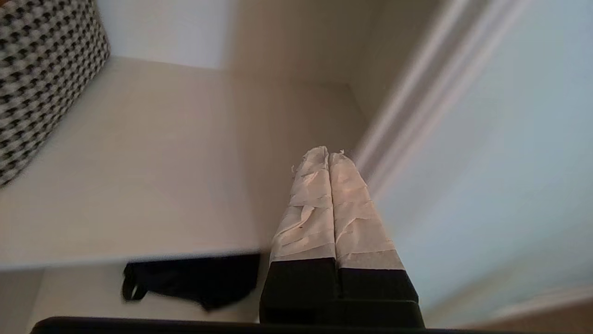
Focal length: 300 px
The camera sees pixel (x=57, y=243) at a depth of 0.386 m.
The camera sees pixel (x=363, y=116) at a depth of 0.852 m.
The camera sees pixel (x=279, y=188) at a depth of 0.575 m.
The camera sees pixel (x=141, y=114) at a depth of 0.607 m.
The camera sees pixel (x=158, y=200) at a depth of 0.476 m.
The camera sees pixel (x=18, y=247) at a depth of 0.371 m.
